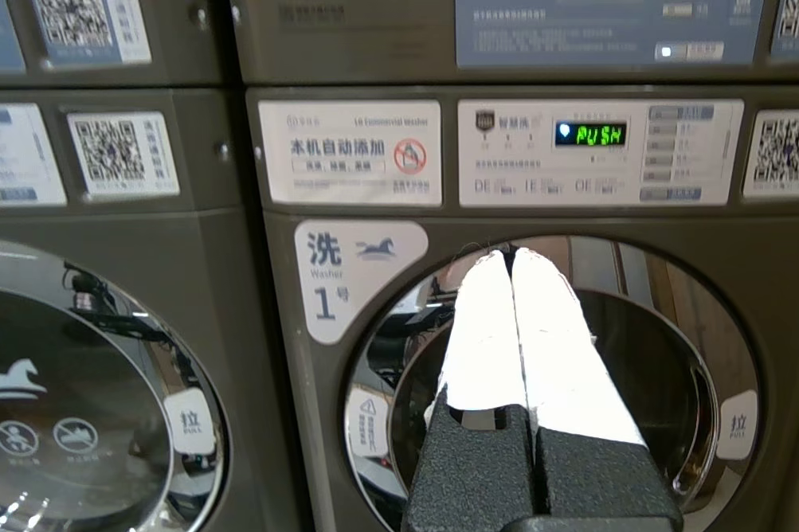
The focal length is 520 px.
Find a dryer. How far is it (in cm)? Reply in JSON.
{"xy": [123, 432], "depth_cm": 69.0}
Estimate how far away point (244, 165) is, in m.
0.600
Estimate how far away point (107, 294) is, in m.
0.615
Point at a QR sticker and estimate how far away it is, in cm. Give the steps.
Position in the image: (80, 29)
Opposite edges: (42, 23), (109, 23)
Size in the image = 109 - 42 = 67 px
Real size ≈ 6.2 cm
Depth = focal length · real size / size in the image = 520 · 6.2 / 67 = 48.1 cm
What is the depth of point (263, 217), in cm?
63.2
